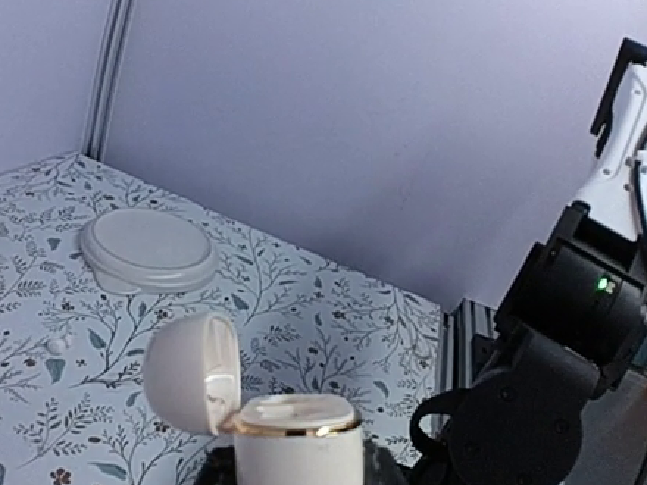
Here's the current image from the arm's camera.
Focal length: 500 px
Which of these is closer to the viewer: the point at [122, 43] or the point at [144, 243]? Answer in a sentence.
Between the point at [122, 43] and the point at [144, 243], the one more in the foreground is the point at [144, 243].

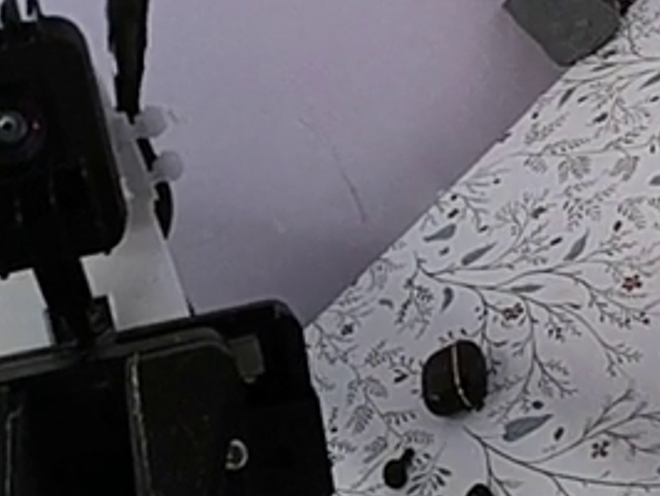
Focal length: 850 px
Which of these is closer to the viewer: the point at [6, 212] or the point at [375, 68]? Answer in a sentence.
Between the point at [6, 212] and the point at [375, 68], the one more in the foreground is the point at [6, 212].

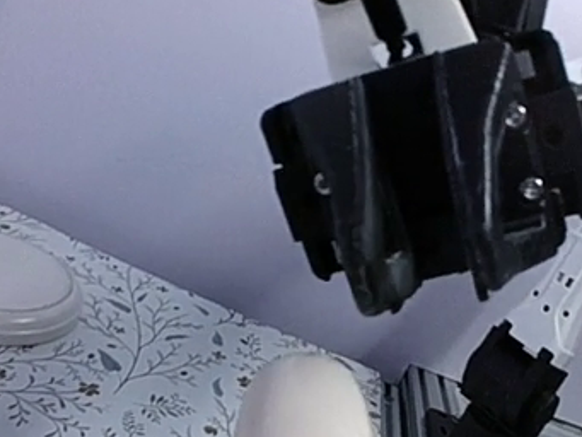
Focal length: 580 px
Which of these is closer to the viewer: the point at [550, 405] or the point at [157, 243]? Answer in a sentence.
Between the point at [550, 405] and the point at [157, 243], the one more in the foreground is the point at [550, 405].

